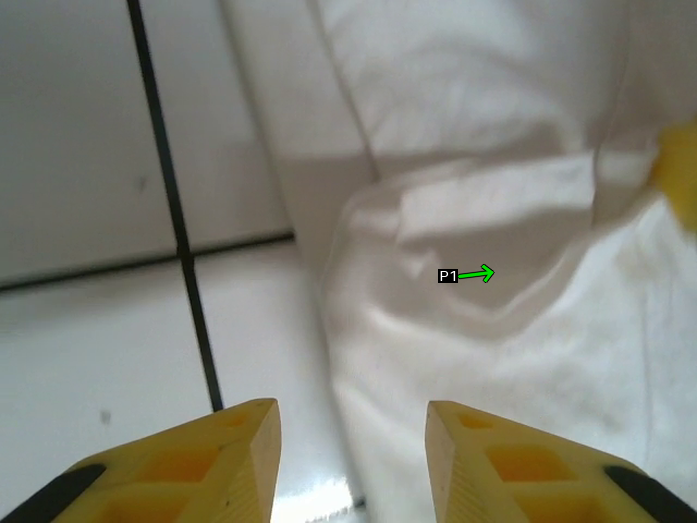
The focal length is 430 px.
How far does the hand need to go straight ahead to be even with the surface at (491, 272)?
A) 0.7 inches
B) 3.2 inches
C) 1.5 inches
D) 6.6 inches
B
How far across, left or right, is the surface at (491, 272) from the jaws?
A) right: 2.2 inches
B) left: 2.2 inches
A
